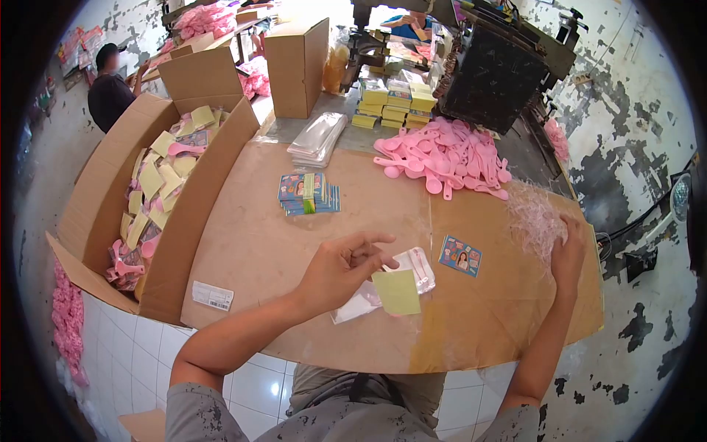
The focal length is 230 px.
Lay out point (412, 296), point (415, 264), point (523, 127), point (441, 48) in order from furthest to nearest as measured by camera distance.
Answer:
point (523, 127) → point (441, 48) → point (415, 264) → point (412, 296)

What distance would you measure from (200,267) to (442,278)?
47.0 cm

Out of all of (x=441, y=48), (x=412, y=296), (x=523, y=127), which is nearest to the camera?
(x=412, y=296)

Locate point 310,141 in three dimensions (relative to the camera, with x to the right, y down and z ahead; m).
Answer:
(-0.113, -0.180, 0.494)

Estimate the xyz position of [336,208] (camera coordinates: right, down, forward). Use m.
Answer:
(-0.046, -0.021, 0.440)

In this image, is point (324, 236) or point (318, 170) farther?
point (318, 170)

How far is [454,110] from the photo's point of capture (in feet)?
1.539

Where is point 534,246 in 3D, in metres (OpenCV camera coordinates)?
(0.444, 0.069, 0.445)

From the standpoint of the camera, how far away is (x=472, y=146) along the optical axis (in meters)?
0.533

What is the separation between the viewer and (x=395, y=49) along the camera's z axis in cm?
97.2

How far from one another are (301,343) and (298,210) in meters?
0.245

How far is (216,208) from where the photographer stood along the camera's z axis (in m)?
0.413

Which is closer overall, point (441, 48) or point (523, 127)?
point (441, 48)

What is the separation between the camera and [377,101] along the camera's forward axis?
52.2 centimetres

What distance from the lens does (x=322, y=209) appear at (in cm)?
43.5

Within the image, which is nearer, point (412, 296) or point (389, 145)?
point (412, 296)

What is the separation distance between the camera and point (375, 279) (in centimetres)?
30.9

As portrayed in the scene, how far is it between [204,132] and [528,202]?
89.1 centimetres

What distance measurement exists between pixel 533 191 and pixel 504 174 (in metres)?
0.126

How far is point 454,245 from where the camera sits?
0.431 m

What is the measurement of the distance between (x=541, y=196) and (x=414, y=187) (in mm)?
444

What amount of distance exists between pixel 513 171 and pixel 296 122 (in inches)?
26.11

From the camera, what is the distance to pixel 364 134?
0.570 meters
